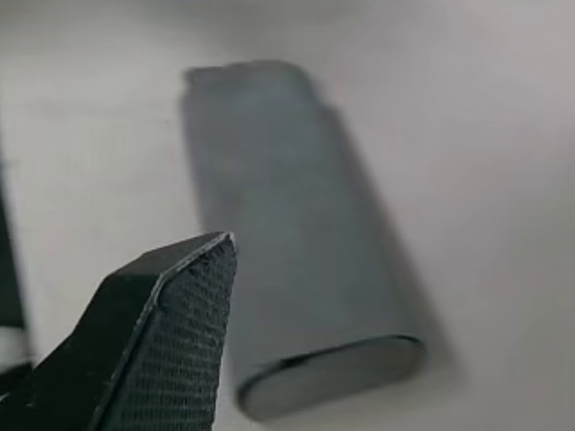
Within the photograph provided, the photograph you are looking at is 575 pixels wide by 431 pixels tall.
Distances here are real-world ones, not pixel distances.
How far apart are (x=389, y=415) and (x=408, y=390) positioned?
0.011 metres

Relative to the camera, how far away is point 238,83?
1.056ft

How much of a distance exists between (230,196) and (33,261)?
0.282 ft

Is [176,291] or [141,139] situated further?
[141,139]

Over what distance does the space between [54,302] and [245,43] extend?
0.570 feet

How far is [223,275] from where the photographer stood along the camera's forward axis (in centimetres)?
10.1

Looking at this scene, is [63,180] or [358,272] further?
[63,180]

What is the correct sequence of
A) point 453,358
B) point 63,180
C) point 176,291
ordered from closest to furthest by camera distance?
1. point 176,291
2. point 453,358
3. point 63,180

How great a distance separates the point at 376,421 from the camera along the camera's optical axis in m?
0.227

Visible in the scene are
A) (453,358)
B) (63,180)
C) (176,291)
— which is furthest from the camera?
(63,180)

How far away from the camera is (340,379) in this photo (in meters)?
0.227

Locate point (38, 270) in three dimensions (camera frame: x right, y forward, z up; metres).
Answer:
(-0.096, 0.293, -0.022)

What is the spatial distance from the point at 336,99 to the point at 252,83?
4.5cm

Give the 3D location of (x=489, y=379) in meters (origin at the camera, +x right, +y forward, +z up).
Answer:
(0.067, 0.229, -0.055)

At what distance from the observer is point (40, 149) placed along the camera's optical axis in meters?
0.347

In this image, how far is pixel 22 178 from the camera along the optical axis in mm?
334

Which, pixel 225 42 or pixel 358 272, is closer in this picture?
pixel 358 272

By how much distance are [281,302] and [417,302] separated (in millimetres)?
53

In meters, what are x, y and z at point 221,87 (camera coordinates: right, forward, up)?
(-0.028, 0.321, 0.057)

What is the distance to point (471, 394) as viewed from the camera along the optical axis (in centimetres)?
22.7

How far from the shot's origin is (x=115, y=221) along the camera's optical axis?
30.7 centimetres

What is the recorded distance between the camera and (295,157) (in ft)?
0.936

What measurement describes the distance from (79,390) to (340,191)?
8.19 inches
